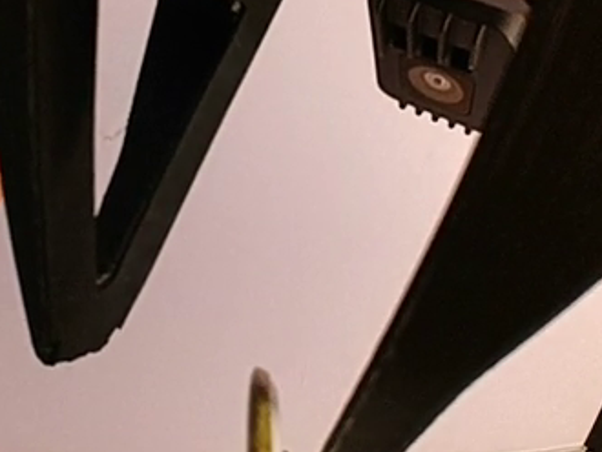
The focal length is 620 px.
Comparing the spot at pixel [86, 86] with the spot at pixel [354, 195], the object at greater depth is the spot at pixel [354, 195].
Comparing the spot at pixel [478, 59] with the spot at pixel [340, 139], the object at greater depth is the spot at pixel [340, 139].
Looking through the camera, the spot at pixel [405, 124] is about 0.656 meters away.
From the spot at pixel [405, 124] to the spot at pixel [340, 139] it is 0.076 meters.
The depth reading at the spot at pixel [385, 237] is 0.697 meters.
